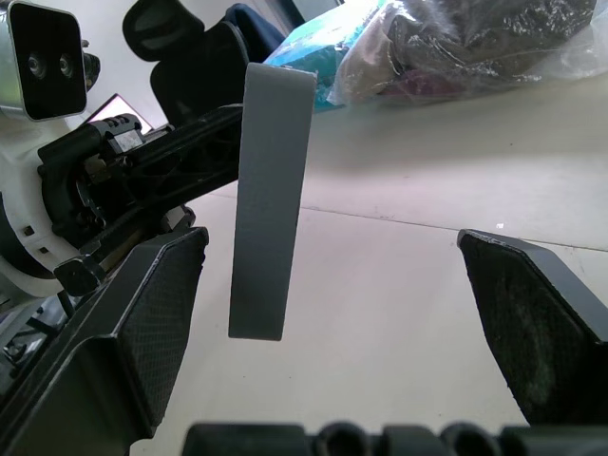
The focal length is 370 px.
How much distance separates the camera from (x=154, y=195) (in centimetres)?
15.1

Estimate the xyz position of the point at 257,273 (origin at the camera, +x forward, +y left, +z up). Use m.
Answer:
(0.103, 0.013, -0.013)

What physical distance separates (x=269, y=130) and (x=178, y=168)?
6.9 cm

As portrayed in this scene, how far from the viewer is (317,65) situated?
516 mm

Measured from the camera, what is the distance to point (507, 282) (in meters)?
0.08

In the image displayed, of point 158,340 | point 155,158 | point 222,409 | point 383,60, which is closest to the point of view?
point 158,340

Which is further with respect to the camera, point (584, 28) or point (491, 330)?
point (584, 28)

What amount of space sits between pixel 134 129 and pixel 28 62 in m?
0.04

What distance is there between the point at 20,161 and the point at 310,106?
127mm

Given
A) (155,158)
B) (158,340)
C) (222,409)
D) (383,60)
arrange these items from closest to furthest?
(158,340)
(155,158)
(222,409)
(383,60)

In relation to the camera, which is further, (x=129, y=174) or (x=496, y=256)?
(x=129, y=174)

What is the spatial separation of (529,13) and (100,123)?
13.67 inches

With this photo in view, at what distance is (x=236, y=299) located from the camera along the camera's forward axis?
104mm

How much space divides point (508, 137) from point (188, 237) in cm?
31.4

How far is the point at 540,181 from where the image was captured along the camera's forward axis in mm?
267

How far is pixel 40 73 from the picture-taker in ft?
0.46

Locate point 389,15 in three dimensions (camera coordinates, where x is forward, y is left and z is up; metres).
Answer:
(0.385, -0.091, 0.222)

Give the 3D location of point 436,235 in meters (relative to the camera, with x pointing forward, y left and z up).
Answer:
(0.296, -0.108, -0.008)

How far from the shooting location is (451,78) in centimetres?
37.5

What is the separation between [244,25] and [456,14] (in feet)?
2.70

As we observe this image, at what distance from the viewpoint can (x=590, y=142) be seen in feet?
0.85

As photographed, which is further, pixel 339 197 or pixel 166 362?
pixel 339 197

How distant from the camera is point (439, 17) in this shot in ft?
1.15
